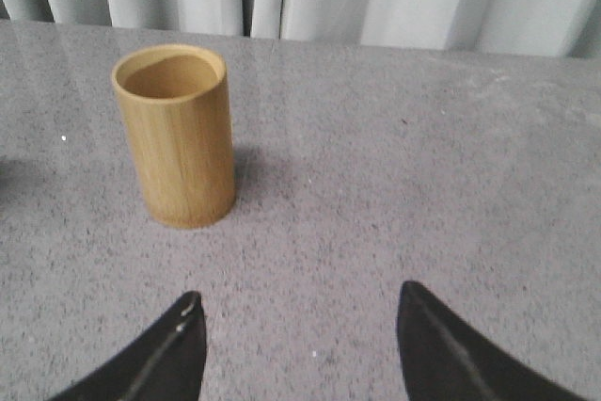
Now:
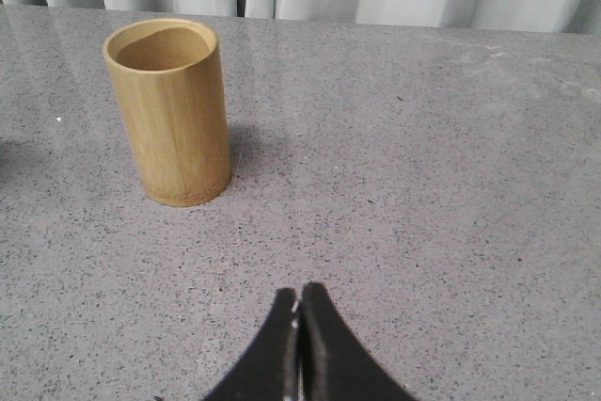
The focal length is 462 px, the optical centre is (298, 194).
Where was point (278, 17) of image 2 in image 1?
[284, 37]
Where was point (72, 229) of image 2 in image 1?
[75, 251]
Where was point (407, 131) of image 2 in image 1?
[411, 154]
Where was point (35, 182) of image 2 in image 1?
[38, 202]
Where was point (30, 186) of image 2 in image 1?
[34, 207]
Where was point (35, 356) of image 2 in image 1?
[35, 380]
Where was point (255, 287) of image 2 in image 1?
[258, 313]
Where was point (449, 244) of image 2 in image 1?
[453, 271]
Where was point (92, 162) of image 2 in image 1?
[97, 182]
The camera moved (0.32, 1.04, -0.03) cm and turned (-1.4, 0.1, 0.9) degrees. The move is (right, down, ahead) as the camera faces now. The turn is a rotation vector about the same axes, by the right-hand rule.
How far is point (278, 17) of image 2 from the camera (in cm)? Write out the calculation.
Same point in image 1: (284, 37)
Lens distortion: small
Corrected for the turn = (284, 37) rotated by (1.4, -0.1, -0.9) degrees = (280, 25)
Disparity in y = 25 - 17 = 8 px, too small to triangulate
Depth ≈ 66.4 cm
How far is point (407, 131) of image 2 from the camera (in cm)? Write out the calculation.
Same point in image 1: (411, 154)
Lens distortion: small
Corrected for the turn = (411, 154) rotated by (1.4, -0.1, -0.9) degrees = (410, 141)
Disparity in y = 141 - 131 = 10 px
Pixels from centre = 141 - 194 = -53 px
Depth = (focal length * move down - pixels from centre * move ahead) / disparity = (462 * 1.04 - (-53) * (-0.03)) / 10 = (480.48 - 1.59) / 10 = 478.89 / 10 = 47.9 cm
